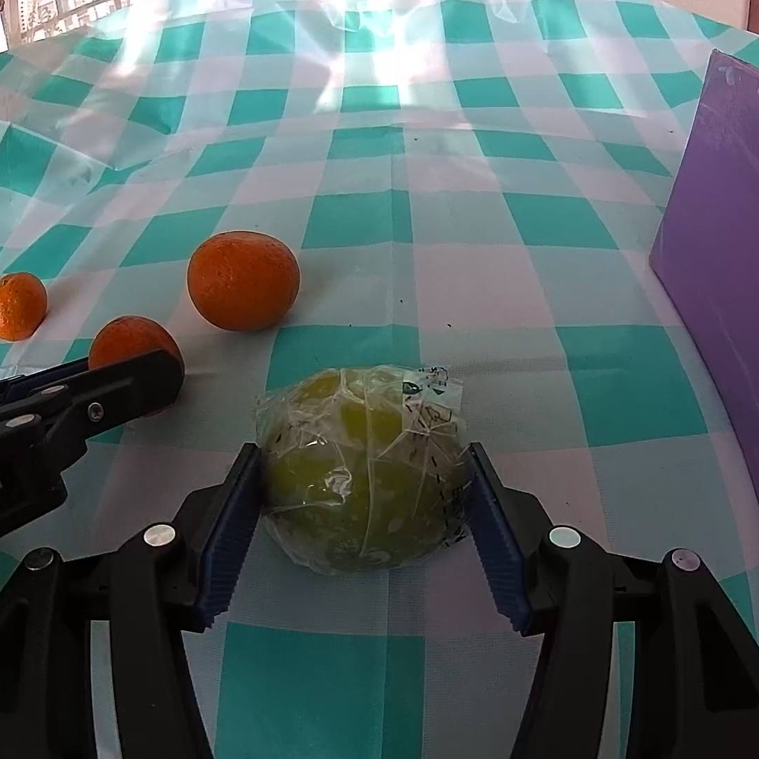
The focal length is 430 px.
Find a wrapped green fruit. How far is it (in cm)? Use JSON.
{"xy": [362, 484], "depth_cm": 9.2}
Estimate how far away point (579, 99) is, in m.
0.331
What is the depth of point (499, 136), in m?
0.302
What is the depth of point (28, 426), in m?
0.063
